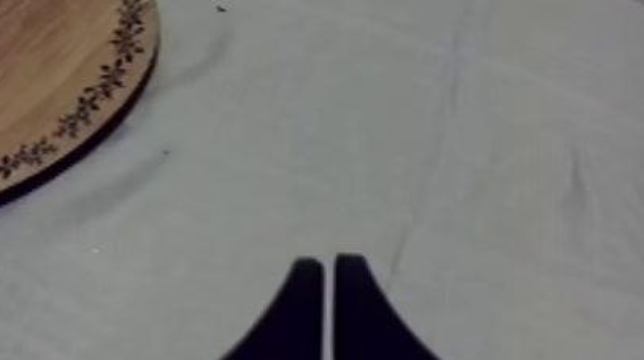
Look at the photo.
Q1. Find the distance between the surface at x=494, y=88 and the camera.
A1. In camera coordinates, the surface at x=494, y=88 has a depth of 41.6 cm.

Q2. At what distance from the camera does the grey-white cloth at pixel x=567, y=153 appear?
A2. The grey-white cloth at pixel x=567, y=153 lies at roughly 38.8 cm from the camera.

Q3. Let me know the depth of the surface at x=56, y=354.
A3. The surface at x=56, y=354 sits 24.6 cm from the camera.

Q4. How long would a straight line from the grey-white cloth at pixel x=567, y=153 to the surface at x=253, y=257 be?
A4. The grey-white cloth at pixel x=567, y=153 and the surface at x=253, y=257 sit about 22.3 cm from each other.

